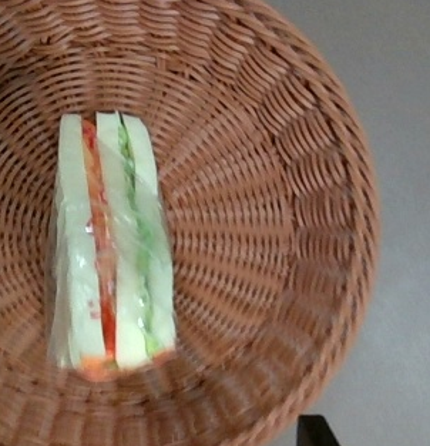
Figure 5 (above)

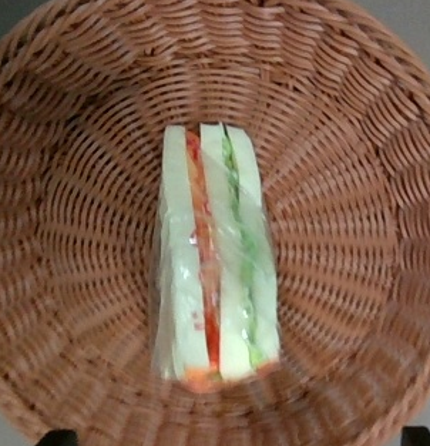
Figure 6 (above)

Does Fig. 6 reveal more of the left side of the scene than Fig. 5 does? yes
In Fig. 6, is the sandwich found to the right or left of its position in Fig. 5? right
